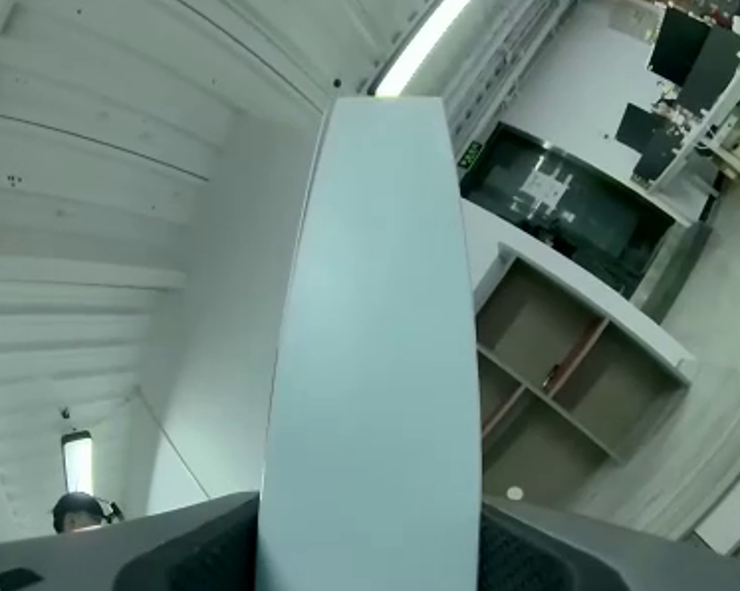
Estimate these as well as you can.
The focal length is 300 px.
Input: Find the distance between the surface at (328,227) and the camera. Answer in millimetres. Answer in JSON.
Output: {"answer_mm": 108}
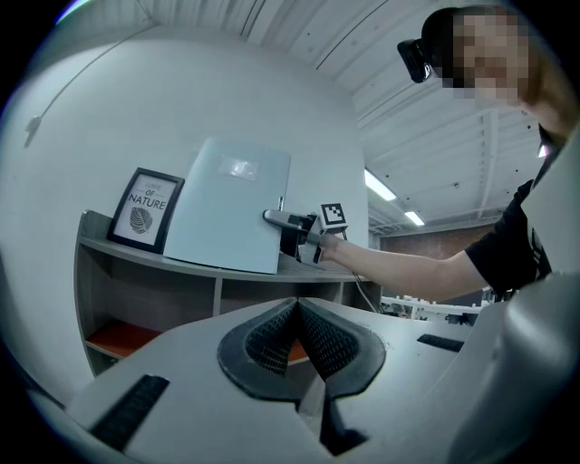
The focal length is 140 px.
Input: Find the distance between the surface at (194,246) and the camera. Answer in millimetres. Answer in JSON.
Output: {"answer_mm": 239}
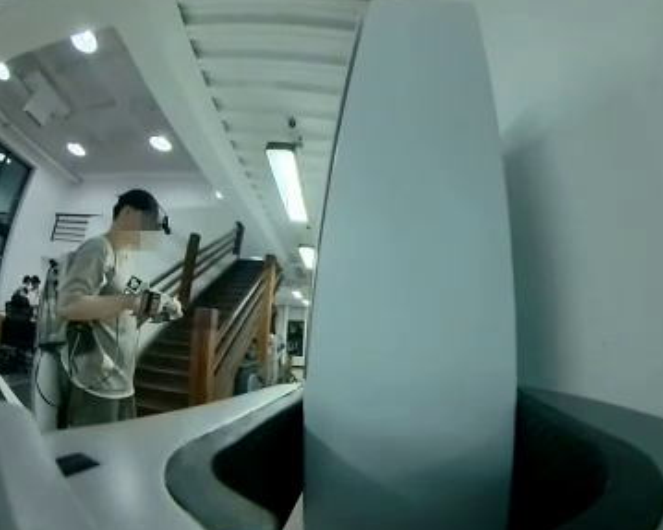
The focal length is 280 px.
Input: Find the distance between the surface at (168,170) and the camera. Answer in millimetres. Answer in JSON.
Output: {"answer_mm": 4190}
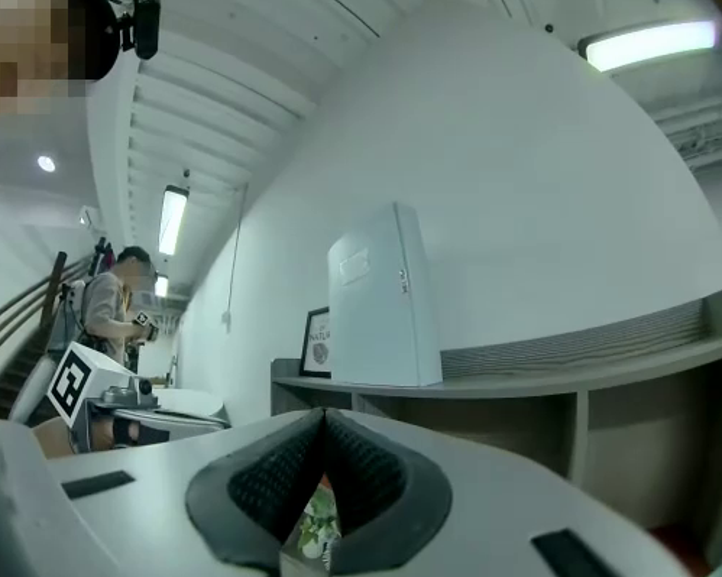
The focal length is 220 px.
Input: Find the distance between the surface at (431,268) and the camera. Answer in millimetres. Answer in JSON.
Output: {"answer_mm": 452}
